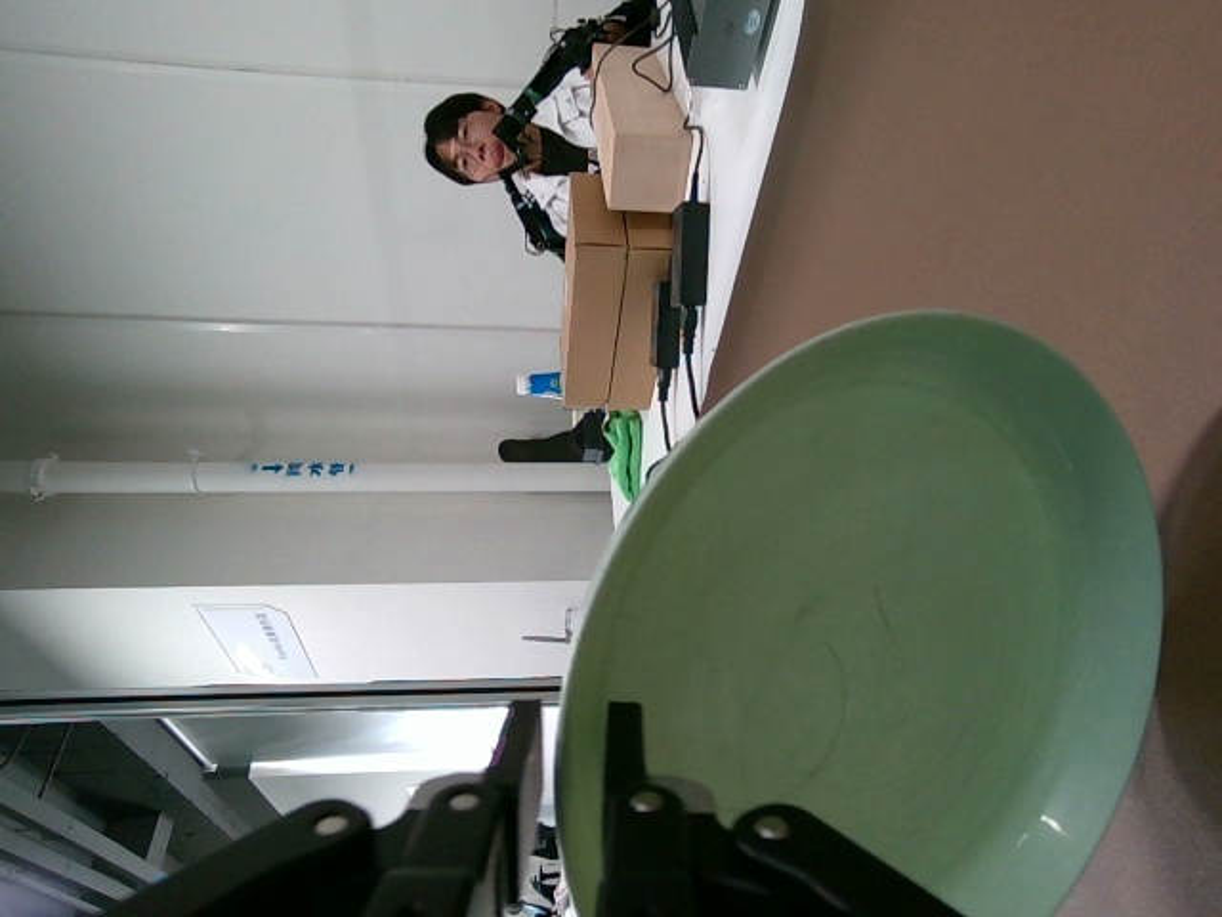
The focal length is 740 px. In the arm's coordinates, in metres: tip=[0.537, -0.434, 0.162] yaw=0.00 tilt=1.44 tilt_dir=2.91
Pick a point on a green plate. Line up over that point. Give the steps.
Green plate: pixel (875, 602)
Where the gripper would land: (676, 741)
Gap right in the picture ≈ -0.011 m (measured parallel to the ground, though from here the point appears right of the landing spot)
Gap up in the picture ≈ 0.030 m
Picture right, in the arm's axes = (cos(yaw), sin(yaw)) = (cos(0.00), sin(0.00)) = (1.000, 0.000)
Picture up, in the arm's axes = (-sin(yaw), cos(yaw)) = (0.000, 1.000)
Move = gap right × picture right + gap up × picture up = -0.011 × (1.000, 0.000) + 0.030 × (0.000, 1.000) = (-0.011, 0.030) m
Target = tip + move = (0.537, -0.434) + (-0.011, 0.030) = (0.526, -0.404) m
Distance to move = √((-0.011)² + 0.030²) = 0.032 m
Lined up before the move (within 0.02 m)? 0.032 ≥ 0.02, so no
